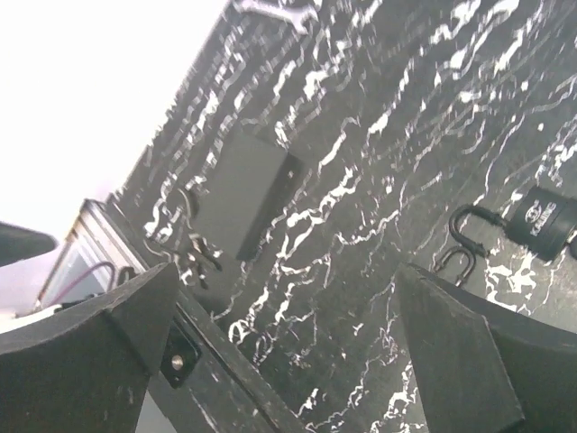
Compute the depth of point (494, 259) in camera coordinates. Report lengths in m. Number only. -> 0.383
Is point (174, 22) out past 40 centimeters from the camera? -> yes
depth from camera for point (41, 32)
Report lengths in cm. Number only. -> 57.2
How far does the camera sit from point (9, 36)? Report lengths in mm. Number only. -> 551
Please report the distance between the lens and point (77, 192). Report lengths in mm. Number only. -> 742
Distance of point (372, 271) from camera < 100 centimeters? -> yes
